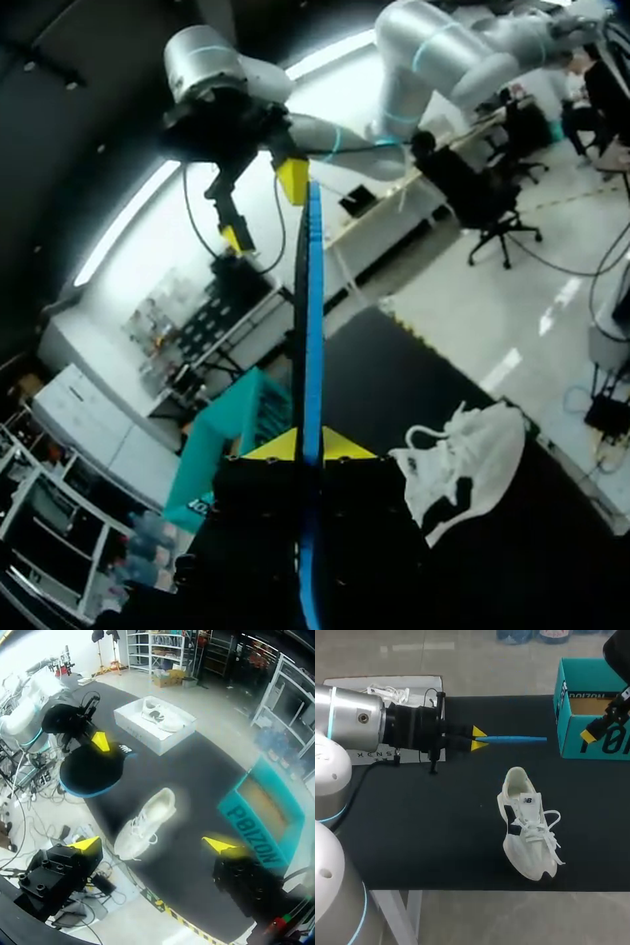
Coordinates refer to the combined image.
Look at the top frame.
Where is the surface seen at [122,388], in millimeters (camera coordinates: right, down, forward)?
(-2475, 932, 2915)

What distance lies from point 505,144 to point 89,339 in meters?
5.748

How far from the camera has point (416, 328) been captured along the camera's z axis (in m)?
1.970

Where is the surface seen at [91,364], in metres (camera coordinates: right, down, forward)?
(-2.791, 0.601, 2.668)

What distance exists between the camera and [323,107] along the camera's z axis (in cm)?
261.3

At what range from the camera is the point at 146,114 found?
2070 millimetres

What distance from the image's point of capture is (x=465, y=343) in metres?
1.501

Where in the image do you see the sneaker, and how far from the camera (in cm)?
(470,457), 26.7 cm

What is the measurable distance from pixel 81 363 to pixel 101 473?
1409 mm

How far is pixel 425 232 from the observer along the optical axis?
325.2 cm

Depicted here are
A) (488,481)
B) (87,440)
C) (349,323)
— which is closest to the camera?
(488,481)

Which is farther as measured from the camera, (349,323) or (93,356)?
(93,356)

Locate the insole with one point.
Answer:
(313,318)

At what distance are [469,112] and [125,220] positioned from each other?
4.546m

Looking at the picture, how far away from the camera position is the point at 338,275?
10.452ft

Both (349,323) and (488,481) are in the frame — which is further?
(349,323)

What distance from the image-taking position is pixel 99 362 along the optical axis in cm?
281.5

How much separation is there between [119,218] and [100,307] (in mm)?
1447

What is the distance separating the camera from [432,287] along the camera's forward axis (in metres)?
2.229
